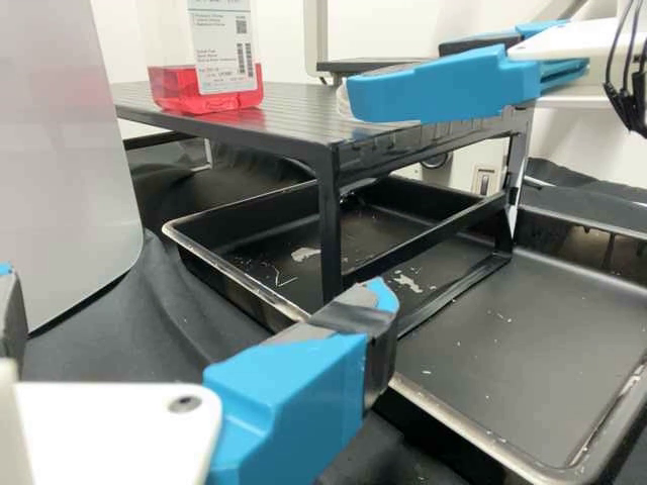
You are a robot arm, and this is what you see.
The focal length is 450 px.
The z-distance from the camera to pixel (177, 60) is 32.9 cm.
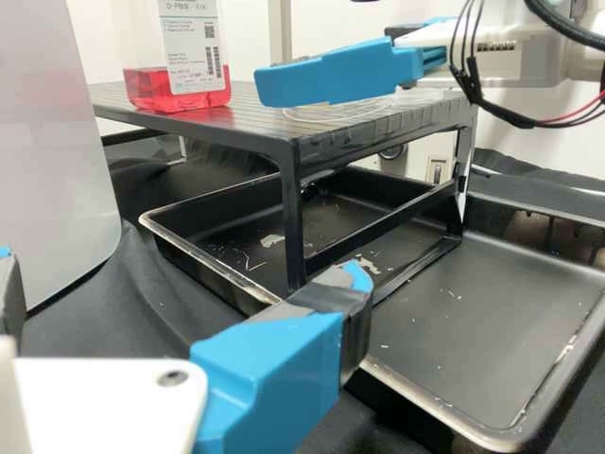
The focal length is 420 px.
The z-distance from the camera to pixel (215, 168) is 71.2 cm.
